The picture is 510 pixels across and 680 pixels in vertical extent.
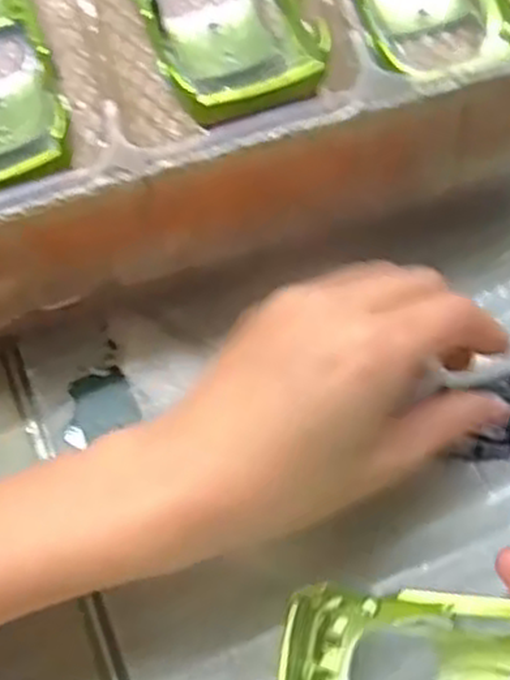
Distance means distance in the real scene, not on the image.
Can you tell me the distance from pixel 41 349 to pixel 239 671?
0.471 feet

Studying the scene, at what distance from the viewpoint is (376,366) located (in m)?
0.246

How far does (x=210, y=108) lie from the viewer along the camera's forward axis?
260mm

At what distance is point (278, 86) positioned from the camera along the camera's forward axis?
26.1 centimetres

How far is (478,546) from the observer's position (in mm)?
306

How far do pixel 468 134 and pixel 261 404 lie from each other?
11.2 centimetres

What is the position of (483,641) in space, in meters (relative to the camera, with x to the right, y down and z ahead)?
(0.072, 0.095, 0.271)

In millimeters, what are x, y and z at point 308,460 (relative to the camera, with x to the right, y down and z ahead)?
(16, 35, 250)

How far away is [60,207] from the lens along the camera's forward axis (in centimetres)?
25.5

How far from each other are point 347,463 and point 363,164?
0.095m

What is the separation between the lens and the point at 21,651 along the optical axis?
31.2cm

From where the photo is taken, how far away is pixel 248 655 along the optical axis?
0.301 metres

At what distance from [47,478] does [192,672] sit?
89 mm

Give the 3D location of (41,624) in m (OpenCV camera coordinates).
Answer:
(-0.078, 0.104, 0.314)

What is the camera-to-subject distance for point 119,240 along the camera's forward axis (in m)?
0.275

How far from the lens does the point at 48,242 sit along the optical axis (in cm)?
26.6
